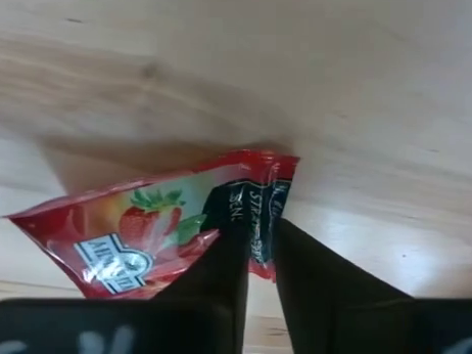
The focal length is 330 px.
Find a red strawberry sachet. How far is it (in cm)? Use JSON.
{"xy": [126, 234], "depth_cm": 8.4}
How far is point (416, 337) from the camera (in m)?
0.037
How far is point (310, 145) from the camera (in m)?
0.078
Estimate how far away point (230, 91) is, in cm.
6.7
